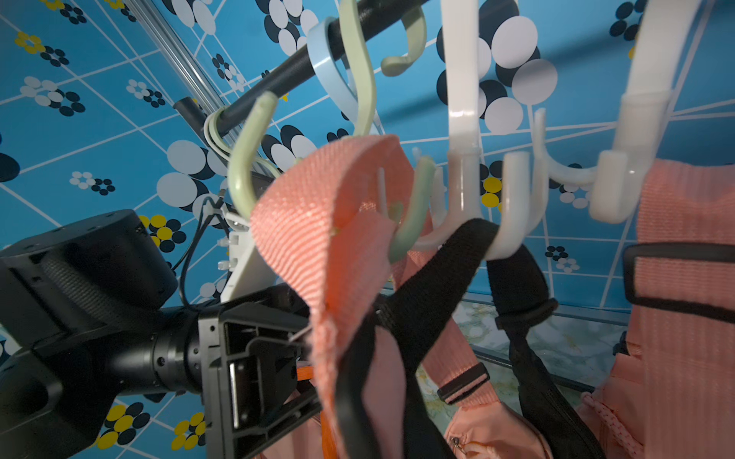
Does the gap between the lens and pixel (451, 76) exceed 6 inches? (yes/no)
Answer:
No.
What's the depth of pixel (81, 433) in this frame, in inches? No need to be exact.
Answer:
It's about 6 inches away.
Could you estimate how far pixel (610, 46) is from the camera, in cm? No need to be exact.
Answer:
About 30 centimetres from the camera.
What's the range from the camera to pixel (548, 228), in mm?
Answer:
Pixel (548, 228) sits about 480 millimetres away.
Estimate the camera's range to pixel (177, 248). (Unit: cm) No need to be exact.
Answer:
Looks like 62 centimetres.
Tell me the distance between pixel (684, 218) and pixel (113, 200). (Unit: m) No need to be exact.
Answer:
Estimated: 0.81 metres.
